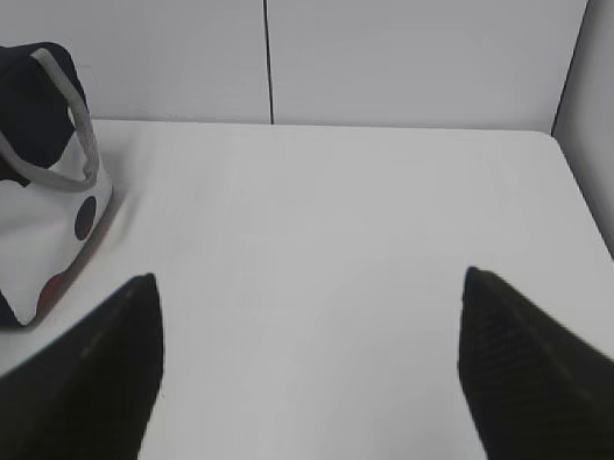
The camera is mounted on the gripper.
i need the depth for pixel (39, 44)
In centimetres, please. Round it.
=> 55
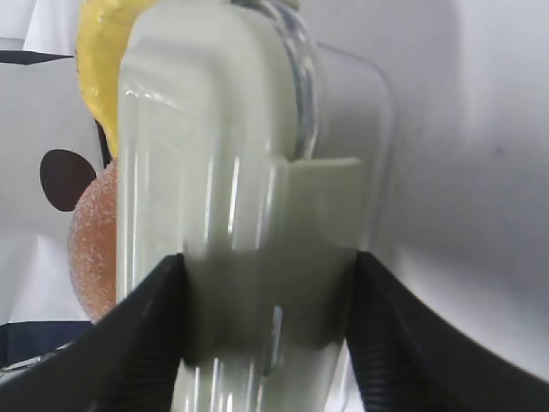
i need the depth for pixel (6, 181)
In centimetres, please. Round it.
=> 33
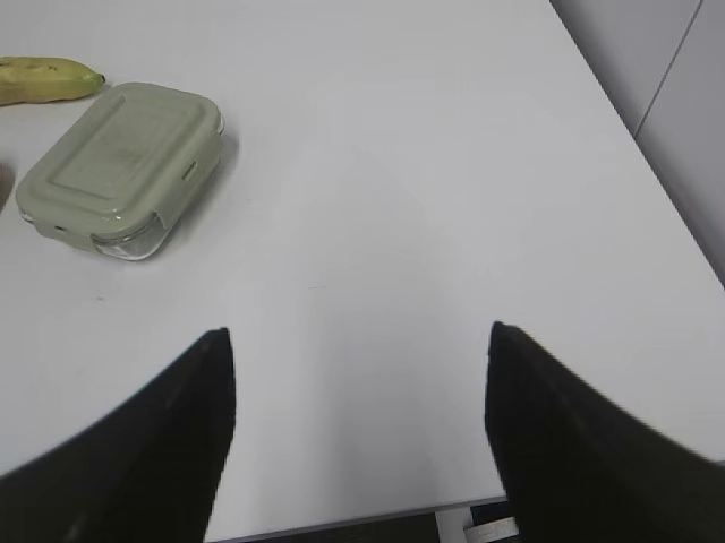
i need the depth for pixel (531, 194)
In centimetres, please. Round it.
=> 44
